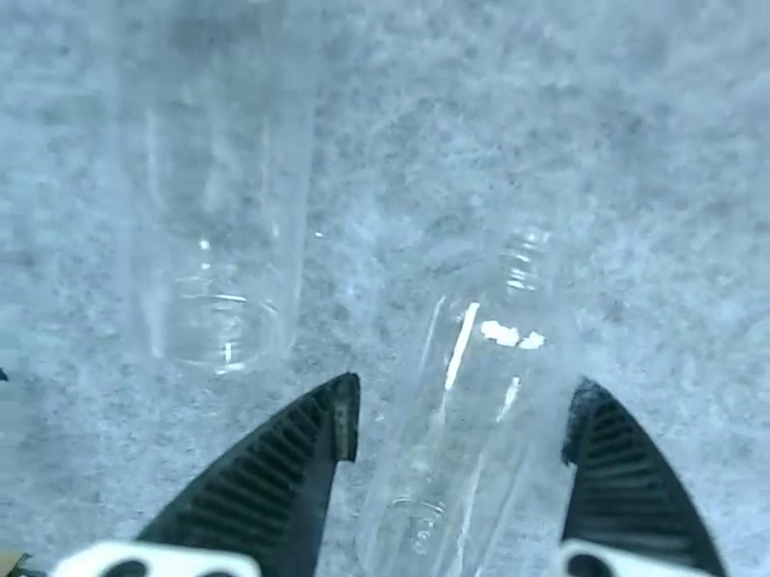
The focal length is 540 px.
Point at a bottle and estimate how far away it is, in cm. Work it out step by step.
Location: (214, 95)
Edges: (126, 186), (307, 186)
Apparent size = 307 − 126 = 181 px
Real size ≈ 4.8 cm
Depth = focal length × real size / apparent size = 540 × 4.8 / 181 = 14.3 cm
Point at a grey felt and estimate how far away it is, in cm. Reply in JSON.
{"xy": [610, 117], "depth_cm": 13.5}
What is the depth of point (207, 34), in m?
0.13
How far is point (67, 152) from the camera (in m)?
0.14
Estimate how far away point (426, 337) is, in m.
0.16
